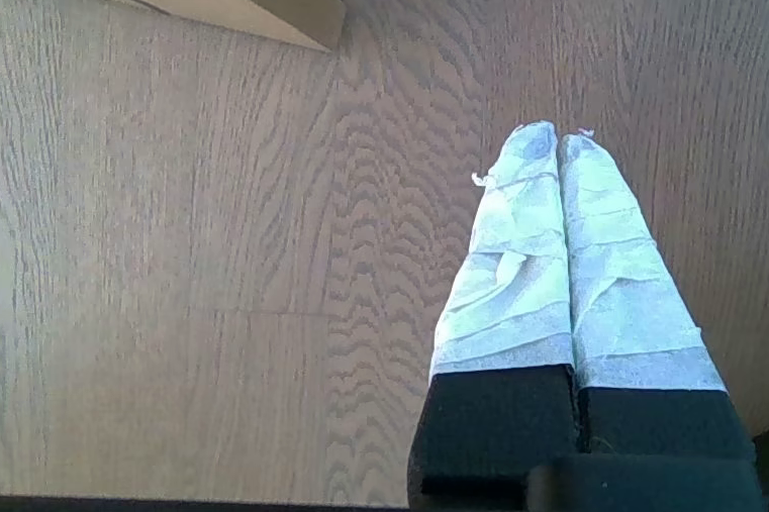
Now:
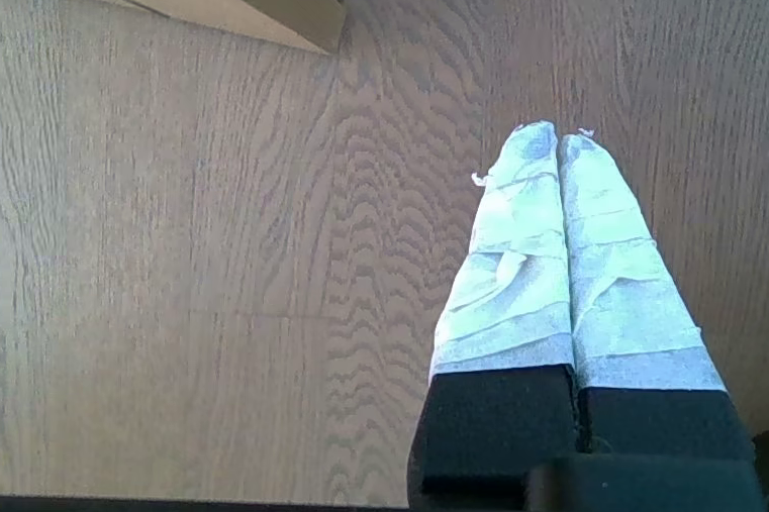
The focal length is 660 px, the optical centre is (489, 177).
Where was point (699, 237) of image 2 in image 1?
[699, 234]
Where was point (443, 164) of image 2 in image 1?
[443, 161]
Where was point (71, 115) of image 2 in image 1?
[71, 112]
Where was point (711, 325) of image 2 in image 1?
[712, 324]
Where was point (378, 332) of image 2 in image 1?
[378, 329]
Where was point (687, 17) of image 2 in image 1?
[687, 14]
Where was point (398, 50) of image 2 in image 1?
[398, 48]
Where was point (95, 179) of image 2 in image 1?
[95, 176]
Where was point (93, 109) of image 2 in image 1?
[93, 106]
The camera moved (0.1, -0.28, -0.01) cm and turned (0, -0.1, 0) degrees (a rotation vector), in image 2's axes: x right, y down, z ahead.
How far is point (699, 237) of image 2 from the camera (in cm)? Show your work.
Match in image 1: (699, 234)
Lens distortion: small
Without the rotation = (699, 234) rotated by (0, 0.1, 0) degrees = (700, 234)
Disparity in y = 234 − 237 = -3 px, too small to triangulate
Depth by eye ≈ 59.0 cm
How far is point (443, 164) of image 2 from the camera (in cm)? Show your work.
Match in image 1: (443, 161)
Lens distortion: small
Without the rotation = (443, 161) rotated by (0, 0.1, 0) degrees = (444, 161)
Disparity in y = 161 − 164 = -3 px, too small to triangulate
Depth by eye ≈ 59.3 cm
